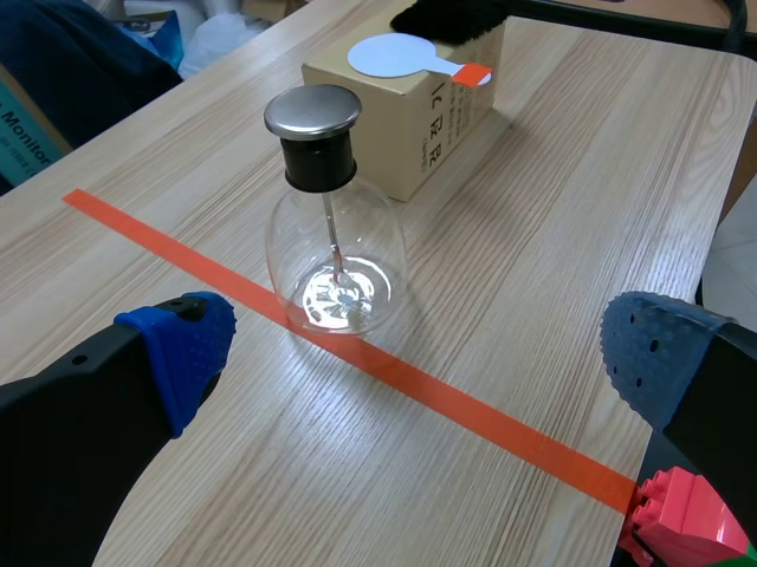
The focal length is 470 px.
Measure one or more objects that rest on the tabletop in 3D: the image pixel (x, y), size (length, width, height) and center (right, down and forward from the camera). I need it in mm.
clear glass bottle: [336, 253], [82, 56, 154], [-29, -30, 285] mm

